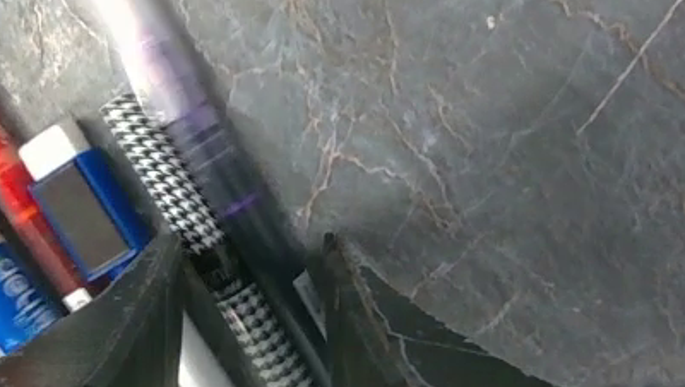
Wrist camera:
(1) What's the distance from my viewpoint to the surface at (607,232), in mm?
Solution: 151
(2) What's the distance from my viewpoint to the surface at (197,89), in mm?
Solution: 148
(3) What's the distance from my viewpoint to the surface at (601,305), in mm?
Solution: 154
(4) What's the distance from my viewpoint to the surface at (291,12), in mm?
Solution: 145
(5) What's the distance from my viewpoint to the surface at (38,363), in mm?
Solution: 80
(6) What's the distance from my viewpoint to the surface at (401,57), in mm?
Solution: 146
